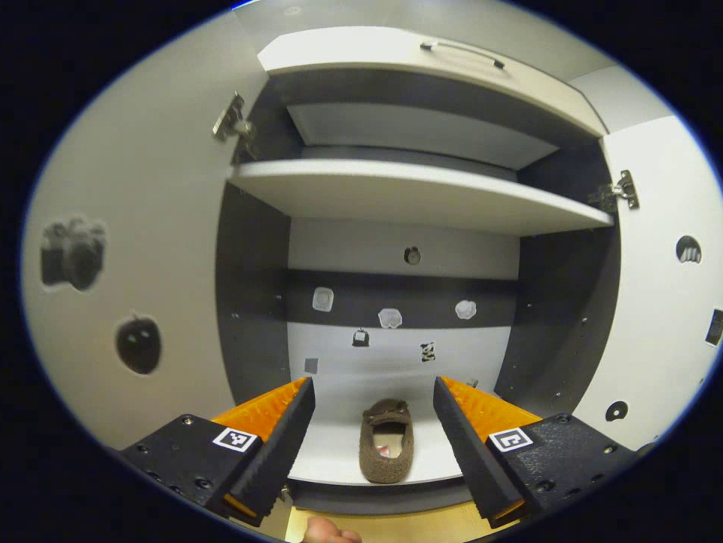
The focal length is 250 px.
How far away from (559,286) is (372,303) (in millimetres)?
355

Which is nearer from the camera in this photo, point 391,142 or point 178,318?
point 178,318

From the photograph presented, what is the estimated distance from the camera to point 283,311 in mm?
433

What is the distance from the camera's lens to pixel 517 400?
0.37m

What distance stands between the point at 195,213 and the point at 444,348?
492 mm

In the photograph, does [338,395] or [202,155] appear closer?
[202,155]

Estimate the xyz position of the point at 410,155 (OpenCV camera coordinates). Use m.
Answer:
(0.096, -0.270, 0.435)

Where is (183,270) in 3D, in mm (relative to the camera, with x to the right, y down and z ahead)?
(-125, -2, 135)

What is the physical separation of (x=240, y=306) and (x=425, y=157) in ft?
1.49

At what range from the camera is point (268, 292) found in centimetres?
35.4

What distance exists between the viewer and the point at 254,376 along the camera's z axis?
0.935 ft

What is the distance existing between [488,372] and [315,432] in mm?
411

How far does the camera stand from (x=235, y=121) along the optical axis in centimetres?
15.0

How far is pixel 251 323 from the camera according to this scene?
0.29 metres

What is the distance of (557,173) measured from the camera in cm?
29.5

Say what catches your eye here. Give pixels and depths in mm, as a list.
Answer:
- cabinet [421, 197]: 255 mm

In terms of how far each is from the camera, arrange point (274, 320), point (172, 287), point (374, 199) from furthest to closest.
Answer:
point (274, 320)
point (374, 199)
point (172, 287)

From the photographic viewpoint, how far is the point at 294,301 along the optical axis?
451 mm
